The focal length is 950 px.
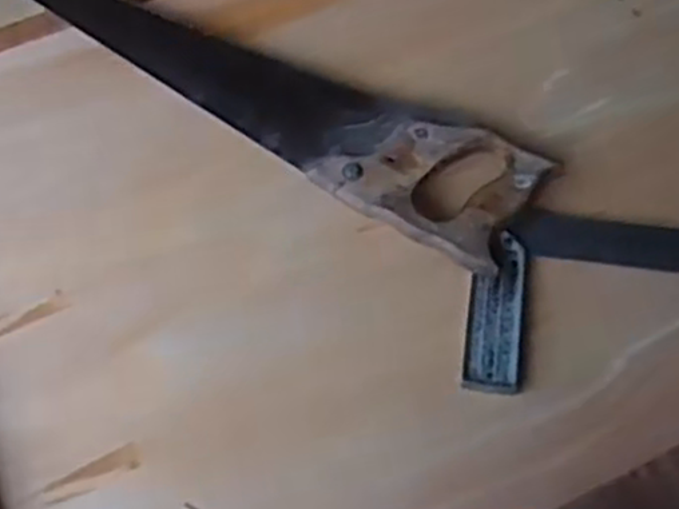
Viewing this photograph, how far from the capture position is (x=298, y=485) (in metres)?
0.654

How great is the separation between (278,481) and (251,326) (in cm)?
11.8

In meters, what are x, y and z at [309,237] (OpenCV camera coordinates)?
(-0.024, -0.014, 0.737)

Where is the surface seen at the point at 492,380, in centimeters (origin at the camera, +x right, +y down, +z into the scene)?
(11.0, 9.0, 70.5)

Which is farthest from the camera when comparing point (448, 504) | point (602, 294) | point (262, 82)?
point (262, 82)

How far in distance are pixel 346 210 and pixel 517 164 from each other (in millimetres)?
144

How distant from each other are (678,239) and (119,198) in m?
0.442

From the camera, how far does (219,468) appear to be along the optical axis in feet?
2.198

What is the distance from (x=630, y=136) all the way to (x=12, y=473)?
56.3 centimetres

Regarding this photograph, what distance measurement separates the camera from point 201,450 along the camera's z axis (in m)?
0.678

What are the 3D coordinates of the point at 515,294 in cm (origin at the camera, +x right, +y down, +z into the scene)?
(13.2, 3.0, 73.5)

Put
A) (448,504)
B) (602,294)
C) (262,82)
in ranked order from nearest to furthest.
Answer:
(448,504)
(602,294)
(262,82)

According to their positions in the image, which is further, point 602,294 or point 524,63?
point 524,63

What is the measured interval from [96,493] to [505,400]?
0.297 m

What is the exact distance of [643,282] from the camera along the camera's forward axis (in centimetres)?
73.8

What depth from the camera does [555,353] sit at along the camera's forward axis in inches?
28.11

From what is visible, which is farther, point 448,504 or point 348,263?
point 348,263

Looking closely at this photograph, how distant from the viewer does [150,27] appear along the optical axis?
84.7cm

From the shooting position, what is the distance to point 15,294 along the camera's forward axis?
0.737 metres

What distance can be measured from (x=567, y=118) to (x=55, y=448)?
0.504 meters

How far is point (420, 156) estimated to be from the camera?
0.768 metres

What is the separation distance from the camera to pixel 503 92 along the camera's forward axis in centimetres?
86.4
